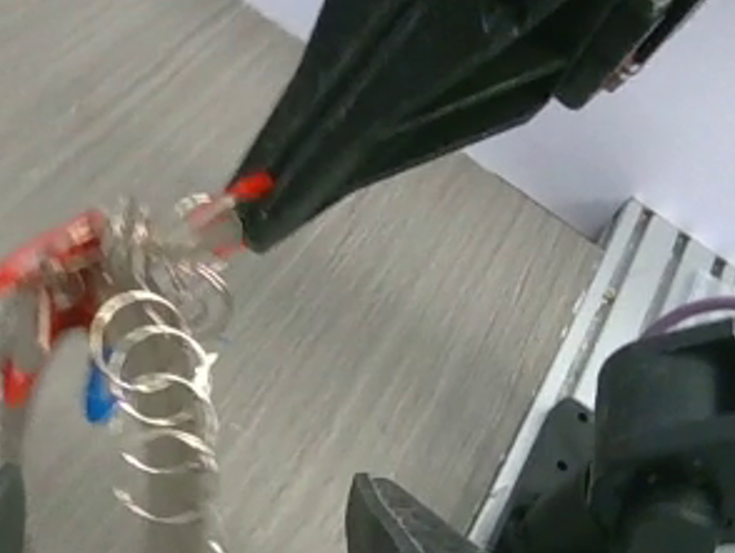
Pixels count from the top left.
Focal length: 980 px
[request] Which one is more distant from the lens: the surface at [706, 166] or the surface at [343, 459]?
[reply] The surface at [706, 166].
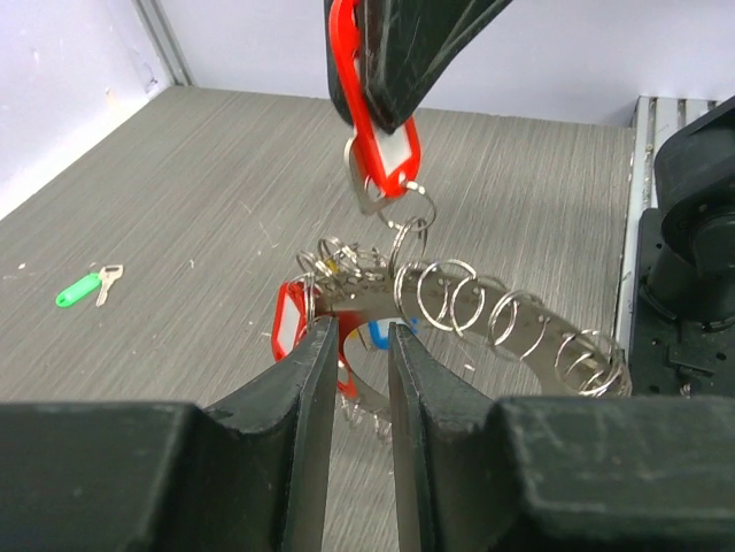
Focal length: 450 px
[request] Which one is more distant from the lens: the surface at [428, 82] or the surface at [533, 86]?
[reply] The surface at [533, 86].
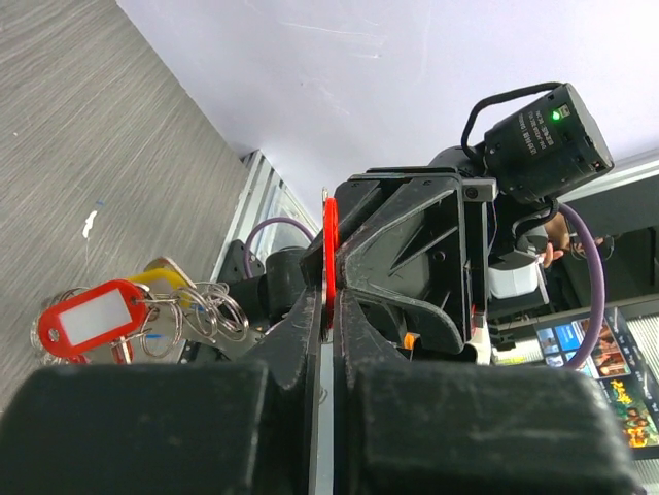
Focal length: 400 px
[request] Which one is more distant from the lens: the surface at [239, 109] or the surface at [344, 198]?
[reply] The surface at [239, 109].
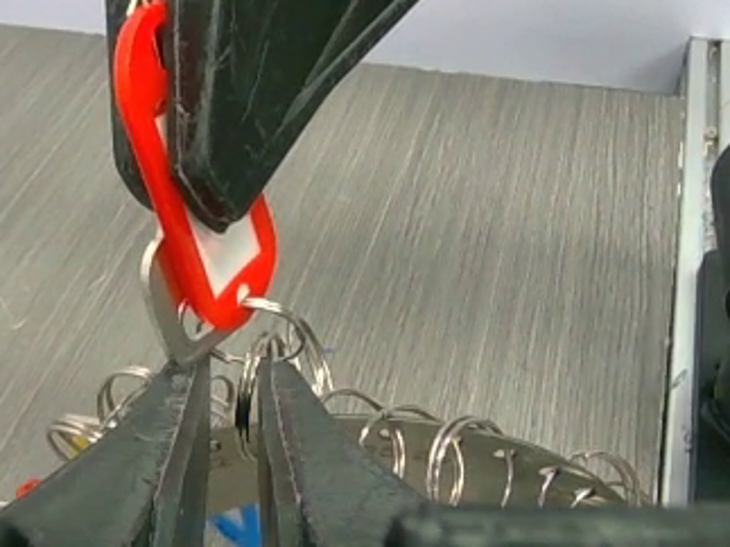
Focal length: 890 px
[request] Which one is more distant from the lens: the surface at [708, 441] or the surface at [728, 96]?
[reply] The surface at [728, 96].
